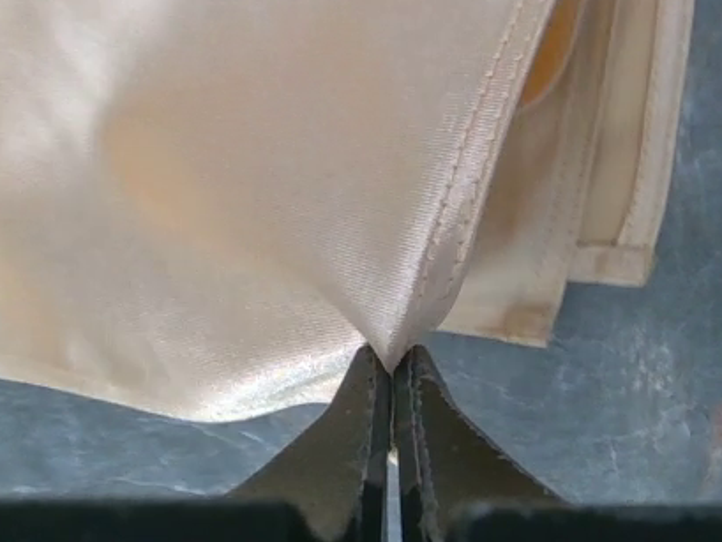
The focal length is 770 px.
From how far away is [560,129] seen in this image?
0.17m

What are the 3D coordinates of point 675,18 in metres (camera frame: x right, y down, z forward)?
(0.065, -0.052, 0.154)

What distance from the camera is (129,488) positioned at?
0.23m

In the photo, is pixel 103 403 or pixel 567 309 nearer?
pixel 567 309

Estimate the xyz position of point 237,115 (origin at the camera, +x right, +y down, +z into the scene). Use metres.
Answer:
(-0.028, -0.036, 0.180)

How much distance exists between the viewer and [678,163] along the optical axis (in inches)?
6.45

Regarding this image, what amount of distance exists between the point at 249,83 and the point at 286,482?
4.60 inches

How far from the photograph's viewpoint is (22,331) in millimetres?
217

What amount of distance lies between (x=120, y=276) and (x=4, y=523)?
0.567ft

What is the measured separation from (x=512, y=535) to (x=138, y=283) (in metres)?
0.18

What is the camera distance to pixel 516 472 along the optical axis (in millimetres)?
85

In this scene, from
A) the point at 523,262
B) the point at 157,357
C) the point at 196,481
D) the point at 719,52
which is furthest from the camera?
the point at 196,481

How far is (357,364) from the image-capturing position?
131 mm

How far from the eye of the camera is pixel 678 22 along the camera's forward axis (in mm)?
154

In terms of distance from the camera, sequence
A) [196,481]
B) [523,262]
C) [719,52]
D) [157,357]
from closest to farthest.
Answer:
[719,52] → [523,262] → [157,357] → [196,481]

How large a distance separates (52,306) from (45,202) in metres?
0.03

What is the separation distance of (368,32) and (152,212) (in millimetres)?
71

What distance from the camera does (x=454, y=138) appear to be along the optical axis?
0.16m

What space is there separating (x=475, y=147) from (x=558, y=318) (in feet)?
0.16

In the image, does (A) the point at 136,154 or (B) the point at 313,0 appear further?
(A) the point at 136,154

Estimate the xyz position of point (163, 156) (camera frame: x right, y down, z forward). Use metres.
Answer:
(-0.048, -0.028, 0.189)

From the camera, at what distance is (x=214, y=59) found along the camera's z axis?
0.583 ft

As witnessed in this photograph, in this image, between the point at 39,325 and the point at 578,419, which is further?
the point at 39,325
